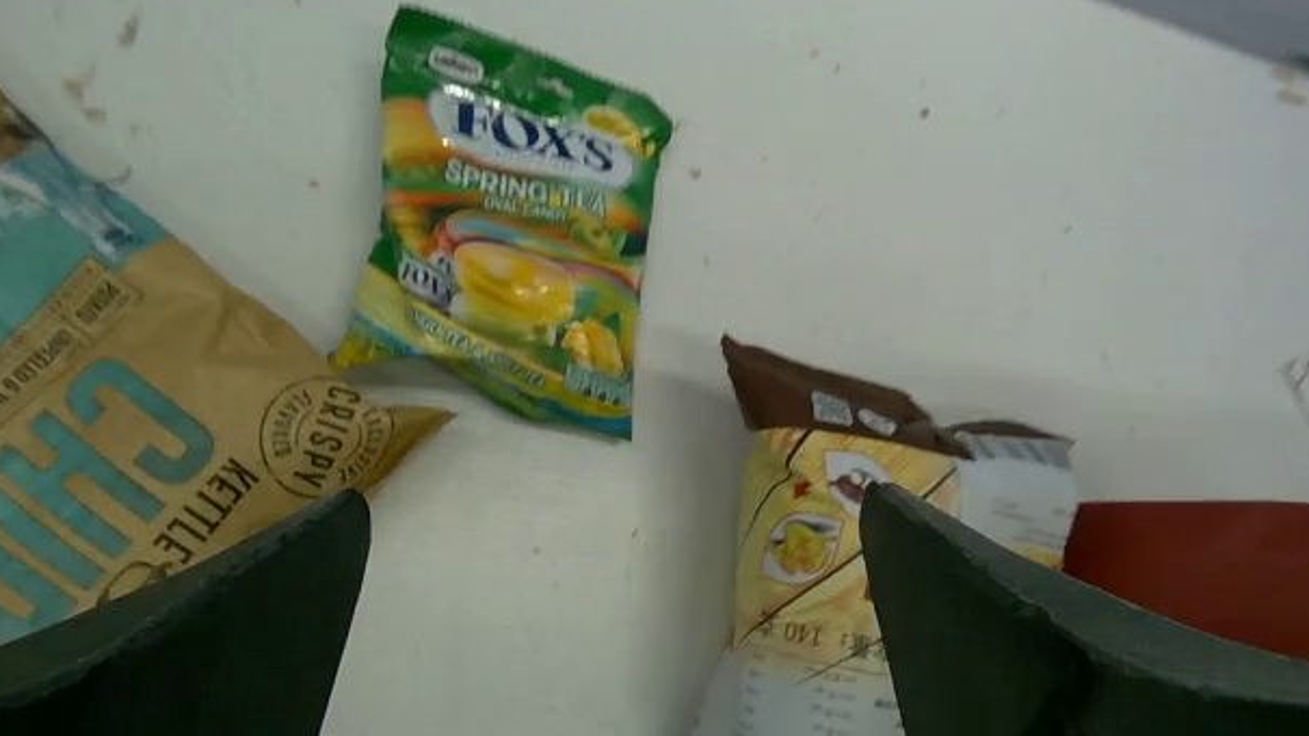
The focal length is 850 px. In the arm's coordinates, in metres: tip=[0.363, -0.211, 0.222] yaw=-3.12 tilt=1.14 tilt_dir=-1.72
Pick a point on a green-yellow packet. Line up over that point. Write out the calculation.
Green-yellow packet: pixel (507, 247)
Where the gripper would land: (456, 555)
Offset right in the picture ≈ 0.010 m
Offset up in the picture ≈ 0.123 m
Picture right, in the arm's axes = (cos(yaw), sin(yaw)) = (cos(-3.12), sin(-3.12)) = (-1.000, -0.022)
Picture up, in the arm's axes = (-sin(yaw), cos(yaw)) = (0.022, -1.000)
Move = offset right × picture right + offset up × picture up = 0.010 × (-1.000, -0.022) + 0.123 × (0.022, -1.000) = (-0.007, -0.123) m
Target = tip + move = (0.363, -0.211) + (-0.007, -0.123) = (0.356, -0.334) m
Length of the move = √((-0.007)² + (-0.123)²) = 0.123 m
Lined up before moving (within 0.02 m)? 0.123 ≥ 0.02, so no
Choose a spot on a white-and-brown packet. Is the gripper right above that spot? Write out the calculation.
White-and-brown packet: pixel (823, 553)
Where the gripper would land: (456, 555)
Offset right in the picture ≈ 0.118 m
Offset up in the picture ≈ -0.002 m
Picture right, in the arm's axes = (cos(yaw), sin(yaw)) = (cos(-3.12), sin(-3.12)) = (-1.000, -0.022)
Picture up, in the arm's axes = (-sin(yaw), cos(yaw)) = (0.022, -1.000)
Move = offset right × picture right + offset up × picture up = 0.118 × (-1.000, -0.022) + (-0.002) × (0.022, -1.000) = (-0.118, -0.001) m
Target = tip + move = (0.363, -0.211) + (-0.118, -0.001) = (0.245, -0.212) m
Length of the move = √((-0.118)² + (-0.001)²) = 0.118 m
Lined up (within 0.02 m)? 0.118 ≥ 0.02, so no
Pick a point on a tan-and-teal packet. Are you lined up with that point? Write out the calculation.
Tan-and-teal packet: pixel (109, 464)
Where the gripper would land: (456, 555)
Offset right in the picture ≈ -0.117 m
Offset up in the picture ≈ 0.025 m
Picture right, in the arm's axes = (cos(yaw), sin(yaw)) = (cos(-3.12), sin(-3.12)) = (-1.000, -0.022)
Picture up, in the arm's axes = (-sin(yaw), cos(yaw)) = (0.022, -1.000)
Move = offset right × picture right + offset up × picture up = -0.117 × (-1.000, -0.022) + 0.025 × (0.022, -1.000) = (0.118, -0.022) m
Target = tip + move = (0.363, -0.211) + (0.118, -0.022) = (0.481, -0.233) m
Length of the move = √(0.118² + (-0.022)²) = 0.120 m
Lined up (within 0.02 m)? 0.120 ≥ 0.02, so no
